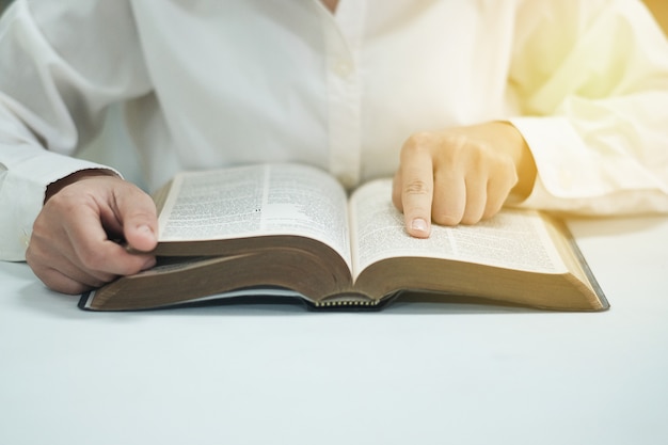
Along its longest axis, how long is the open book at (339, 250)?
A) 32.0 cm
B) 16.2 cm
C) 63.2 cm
A)
